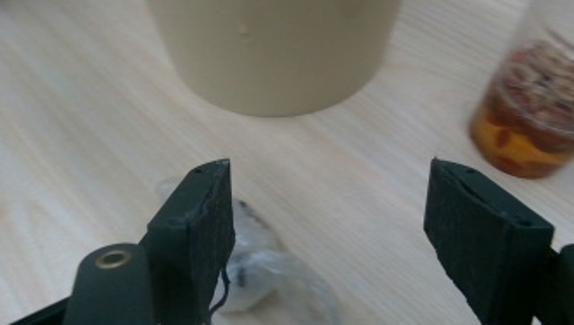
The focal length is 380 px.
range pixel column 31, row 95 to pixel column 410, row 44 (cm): 22.4
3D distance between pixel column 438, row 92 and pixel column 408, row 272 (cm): 10.6
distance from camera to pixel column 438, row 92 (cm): 20.9
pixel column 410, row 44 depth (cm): 23.0
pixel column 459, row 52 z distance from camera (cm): 22.6
